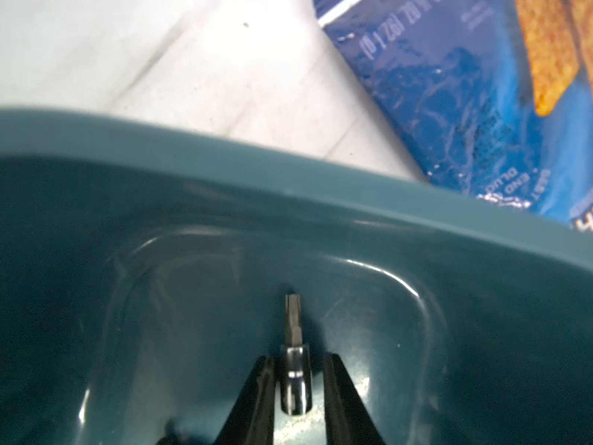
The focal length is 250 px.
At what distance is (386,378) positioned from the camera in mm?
102

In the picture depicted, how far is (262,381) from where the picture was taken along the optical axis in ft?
0.252

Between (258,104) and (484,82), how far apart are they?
75 millimetres

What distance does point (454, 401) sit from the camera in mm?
99

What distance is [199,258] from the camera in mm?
89

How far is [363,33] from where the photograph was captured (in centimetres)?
8.2

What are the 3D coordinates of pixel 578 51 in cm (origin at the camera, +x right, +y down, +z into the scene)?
(9.4, -5.4, 8.7)

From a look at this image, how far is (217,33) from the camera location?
8.3 cm

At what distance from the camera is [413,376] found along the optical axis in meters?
0.104

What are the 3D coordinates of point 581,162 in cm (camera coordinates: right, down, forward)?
(9.5, -1.9, 8.7)

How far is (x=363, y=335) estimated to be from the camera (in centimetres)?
10.0

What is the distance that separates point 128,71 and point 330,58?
69 mm

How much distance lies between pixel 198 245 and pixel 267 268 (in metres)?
0.026

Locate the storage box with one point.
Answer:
[194, 143]

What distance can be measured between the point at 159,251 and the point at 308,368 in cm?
6.5
